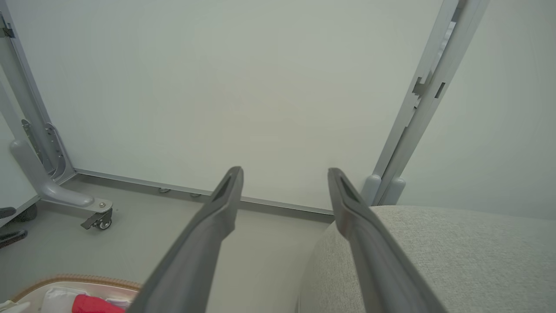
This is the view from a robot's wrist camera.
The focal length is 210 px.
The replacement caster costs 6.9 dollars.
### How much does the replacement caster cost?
The replacement caster costs 6.9 dollars.

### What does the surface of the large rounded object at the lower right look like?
Speckled, light grey fabric-like texture

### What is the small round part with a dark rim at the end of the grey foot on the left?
A caster wheel

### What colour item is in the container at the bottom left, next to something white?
A red item

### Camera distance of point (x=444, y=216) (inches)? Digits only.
12.1

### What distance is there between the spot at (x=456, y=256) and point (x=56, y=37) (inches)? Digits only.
34.2

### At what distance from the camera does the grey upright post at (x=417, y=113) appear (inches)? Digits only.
19.4

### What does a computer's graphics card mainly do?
It produces the images that are shown on the screen.

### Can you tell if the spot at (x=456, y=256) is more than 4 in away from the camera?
yes

